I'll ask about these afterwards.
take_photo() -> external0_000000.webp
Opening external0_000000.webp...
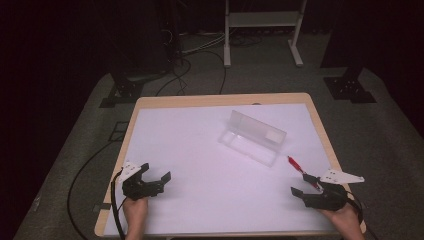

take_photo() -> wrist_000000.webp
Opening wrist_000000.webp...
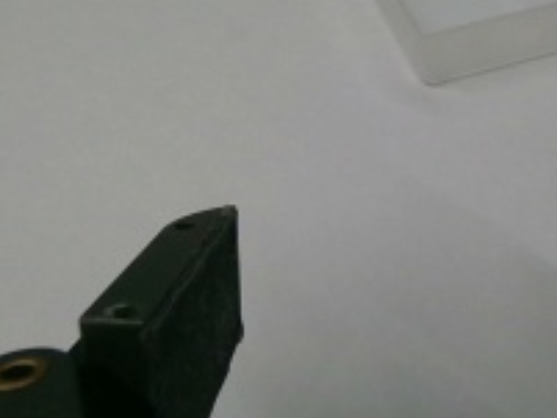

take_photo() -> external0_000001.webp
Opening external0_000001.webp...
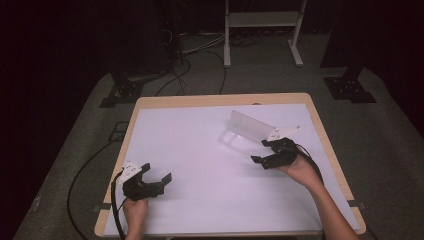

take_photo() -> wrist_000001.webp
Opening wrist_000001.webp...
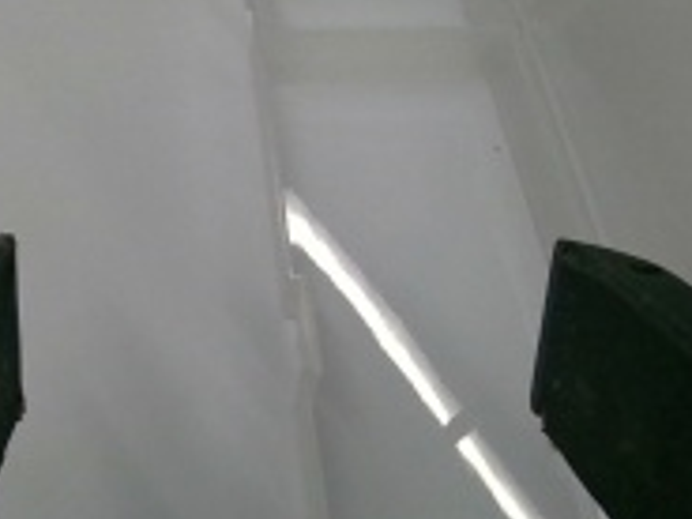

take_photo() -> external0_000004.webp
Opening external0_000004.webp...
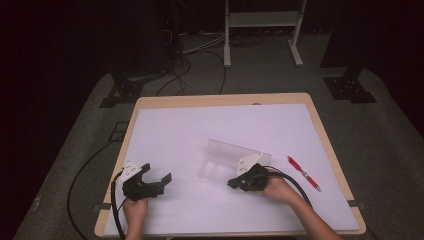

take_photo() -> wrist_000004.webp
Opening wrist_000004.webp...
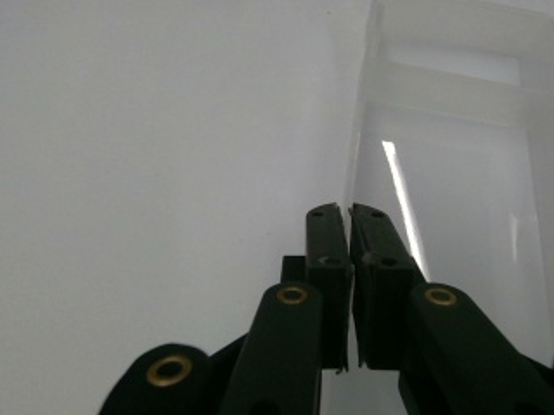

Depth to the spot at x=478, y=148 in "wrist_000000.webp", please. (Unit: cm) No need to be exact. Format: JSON {"estimate_cm": 17}
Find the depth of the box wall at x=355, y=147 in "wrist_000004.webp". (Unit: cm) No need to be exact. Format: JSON {"estimate_cm": 14}
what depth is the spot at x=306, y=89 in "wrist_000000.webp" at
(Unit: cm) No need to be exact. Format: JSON {"estimate_cm": 20}
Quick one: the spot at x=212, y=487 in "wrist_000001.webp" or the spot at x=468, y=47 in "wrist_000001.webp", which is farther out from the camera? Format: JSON {"estimate": "spot at x=468, y=47 in \"wrist_000001.webp\""}
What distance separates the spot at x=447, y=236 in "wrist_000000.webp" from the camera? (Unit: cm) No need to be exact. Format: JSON {"estimate_cm": 15}
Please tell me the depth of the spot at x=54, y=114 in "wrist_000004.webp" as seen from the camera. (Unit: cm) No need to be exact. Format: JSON {"estimate_cm": 16}
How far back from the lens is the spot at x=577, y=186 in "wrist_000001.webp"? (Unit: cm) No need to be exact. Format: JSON {"estimate_cm": 23}
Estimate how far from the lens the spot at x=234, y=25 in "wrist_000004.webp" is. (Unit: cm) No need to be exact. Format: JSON {"estimate_cm": 18}
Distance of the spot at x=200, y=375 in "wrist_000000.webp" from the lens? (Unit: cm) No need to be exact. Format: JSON {"estimate_cm": 8}
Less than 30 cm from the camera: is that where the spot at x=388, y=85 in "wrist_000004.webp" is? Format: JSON {"estimate": true}
